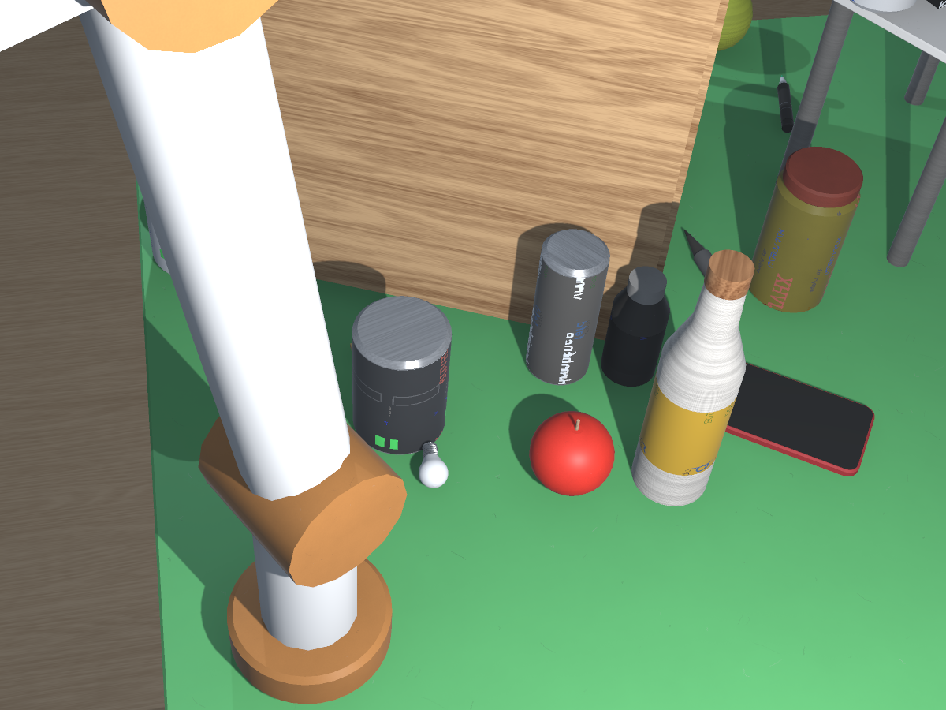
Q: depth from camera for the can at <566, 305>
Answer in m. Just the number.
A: 0.998
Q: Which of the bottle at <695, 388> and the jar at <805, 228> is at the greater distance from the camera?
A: jar
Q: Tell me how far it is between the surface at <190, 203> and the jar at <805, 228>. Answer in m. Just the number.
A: 0.663
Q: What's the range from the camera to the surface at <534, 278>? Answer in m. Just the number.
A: 1.077
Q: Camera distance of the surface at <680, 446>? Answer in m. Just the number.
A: 0.945
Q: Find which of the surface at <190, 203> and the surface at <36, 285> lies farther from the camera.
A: surface at <36, 285>
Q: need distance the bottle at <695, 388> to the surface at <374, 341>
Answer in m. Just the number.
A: 0.234
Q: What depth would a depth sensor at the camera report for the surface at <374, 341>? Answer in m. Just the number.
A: 0.945
